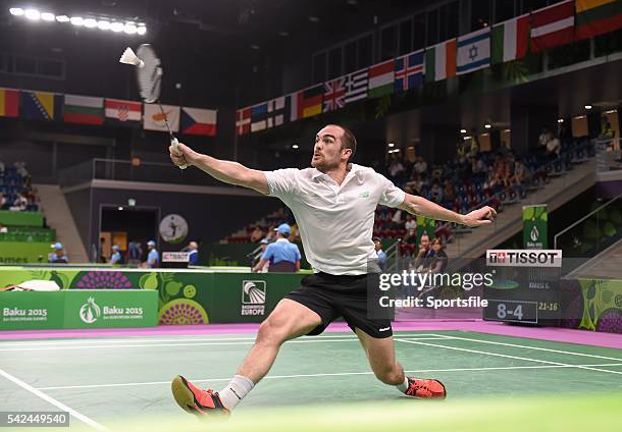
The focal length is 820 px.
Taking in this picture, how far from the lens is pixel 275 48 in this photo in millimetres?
34844

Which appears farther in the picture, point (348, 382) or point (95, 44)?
point (95, 44)

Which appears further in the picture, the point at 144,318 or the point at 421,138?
the point at 421,138

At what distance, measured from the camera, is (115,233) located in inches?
1427

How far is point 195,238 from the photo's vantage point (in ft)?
112

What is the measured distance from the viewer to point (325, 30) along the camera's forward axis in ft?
105

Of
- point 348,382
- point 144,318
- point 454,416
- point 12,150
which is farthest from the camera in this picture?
point 12,150

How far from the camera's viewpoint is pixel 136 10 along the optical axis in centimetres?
2995

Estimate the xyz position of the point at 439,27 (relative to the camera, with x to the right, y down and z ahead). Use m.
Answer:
(4.19, -6.14, 26.78)

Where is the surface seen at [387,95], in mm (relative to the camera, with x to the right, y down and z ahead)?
(2426, -3807, 25984)

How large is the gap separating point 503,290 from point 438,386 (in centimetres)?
951

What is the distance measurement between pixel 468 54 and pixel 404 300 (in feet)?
33.1

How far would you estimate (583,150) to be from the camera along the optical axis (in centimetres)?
2323

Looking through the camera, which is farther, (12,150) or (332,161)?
(12,150)

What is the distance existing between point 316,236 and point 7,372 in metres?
3.82

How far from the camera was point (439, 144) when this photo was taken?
29.7 meters

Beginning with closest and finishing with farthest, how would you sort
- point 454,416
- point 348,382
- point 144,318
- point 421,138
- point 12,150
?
point 454,416, point 348,382, point 144,318, point 421,138, point 12,150

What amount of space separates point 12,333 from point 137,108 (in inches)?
946

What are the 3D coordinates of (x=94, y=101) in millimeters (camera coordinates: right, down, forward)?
(-9064, -4799, 34500)

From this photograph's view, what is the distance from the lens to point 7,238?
95.8 ft

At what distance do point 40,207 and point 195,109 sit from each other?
7.79 m

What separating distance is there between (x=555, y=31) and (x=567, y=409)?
1628 centimetres

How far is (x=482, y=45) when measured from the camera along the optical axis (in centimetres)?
2225
